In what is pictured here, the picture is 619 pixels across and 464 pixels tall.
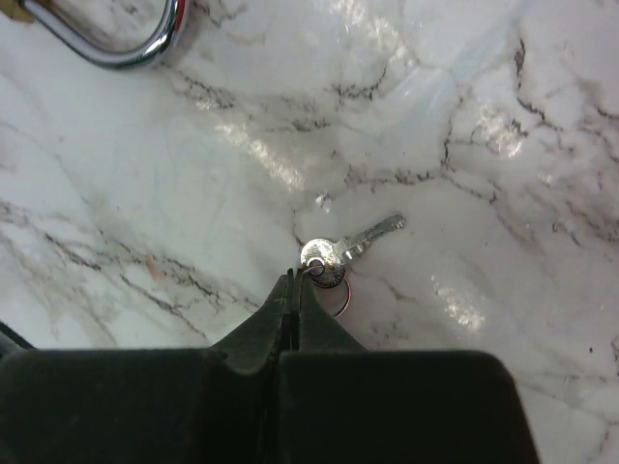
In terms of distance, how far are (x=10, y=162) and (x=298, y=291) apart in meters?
0.144

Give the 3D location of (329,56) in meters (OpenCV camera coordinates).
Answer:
(0.006, -0.059, 0.126)

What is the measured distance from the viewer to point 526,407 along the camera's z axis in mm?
154

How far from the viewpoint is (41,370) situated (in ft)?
0.109

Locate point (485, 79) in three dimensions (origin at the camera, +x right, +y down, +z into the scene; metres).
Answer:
(0.055, -0.049, 0.119)

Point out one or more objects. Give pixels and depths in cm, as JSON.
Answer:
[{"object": "key", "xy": [340, 251], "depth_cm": 14.8}]

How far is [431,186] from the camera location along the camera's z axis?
0.133m

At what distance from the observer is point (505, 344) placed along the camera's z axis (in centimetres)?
14.7

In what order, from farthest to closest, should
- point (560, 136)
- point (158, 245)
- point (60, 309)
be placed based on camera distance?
point (60, 309), point (158, 245), point (560, 136)

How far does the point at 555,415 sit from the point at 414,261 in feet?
0.288

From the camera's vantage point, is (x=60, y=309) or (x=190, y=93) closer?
(x=190, y=93)

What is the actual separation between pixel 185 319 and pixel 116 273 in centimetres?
3.8

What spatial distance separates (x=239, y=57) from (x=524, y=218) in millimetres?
114

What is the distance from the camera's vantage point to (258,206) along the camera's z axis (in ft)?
0.488

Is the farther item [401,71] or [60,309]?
[60,309]

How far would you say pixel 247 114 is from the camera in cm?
13.8

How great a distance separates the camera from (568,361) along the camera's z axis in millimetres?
144

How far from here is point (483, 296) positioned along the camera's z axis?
14.2cm
